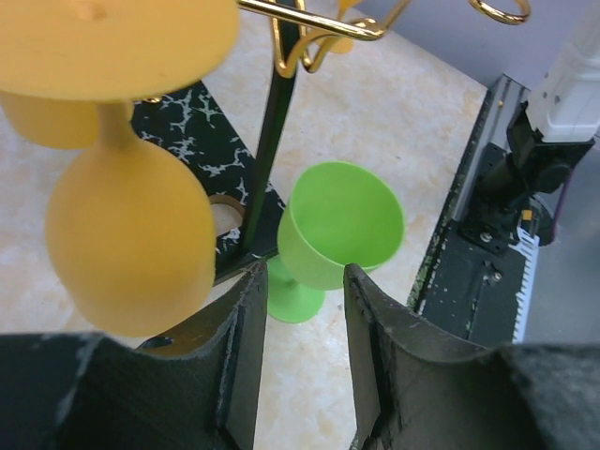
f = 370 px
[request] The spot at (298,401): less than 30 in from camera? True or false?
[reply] True
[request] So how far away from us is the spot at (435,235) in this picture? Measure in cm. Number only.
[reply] 46.9
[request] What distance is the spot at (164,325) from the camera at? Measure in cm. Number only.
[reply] 18.5
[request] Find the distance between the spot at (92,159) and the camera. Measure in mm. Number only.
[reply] 132
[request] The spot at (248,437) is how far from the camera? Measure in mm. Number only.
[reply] 99
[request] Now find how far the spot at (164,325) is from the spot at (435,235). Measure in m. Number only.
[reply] 0.373
